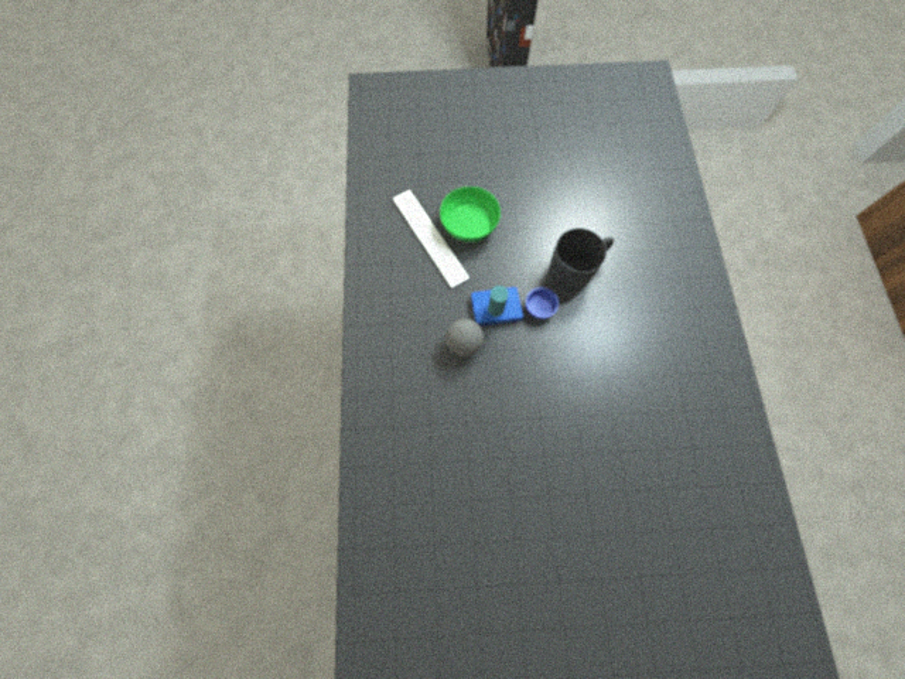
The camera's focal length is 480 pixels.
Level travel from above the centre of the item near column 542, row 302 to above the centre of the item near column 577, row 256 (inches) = 3.3
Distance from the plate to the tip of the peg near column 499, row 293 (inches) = 2.2
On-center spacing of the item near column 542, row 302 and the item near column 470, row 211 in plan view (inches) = 7.5
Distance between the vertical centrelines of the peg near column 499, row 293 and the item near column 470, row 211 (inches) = 6.7
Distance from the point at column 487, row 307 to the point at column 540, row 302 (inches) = 3.5
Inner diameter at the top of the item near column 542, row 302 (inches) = 1.8
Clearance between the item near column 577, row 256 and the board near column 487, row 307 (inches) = 2.4
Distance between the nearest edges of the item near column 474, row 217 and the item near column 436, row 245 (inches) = 0.6
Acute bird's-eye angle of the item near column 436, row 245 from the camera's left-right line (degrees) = 59
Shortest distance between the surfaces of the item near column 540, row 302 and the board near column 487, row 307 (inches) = 0.3
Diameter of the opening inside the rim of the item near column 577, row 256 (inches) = 2.9
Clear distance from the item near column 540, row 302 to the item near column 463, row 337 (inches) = 3.3
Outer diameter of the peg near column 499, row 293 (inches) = 1.0
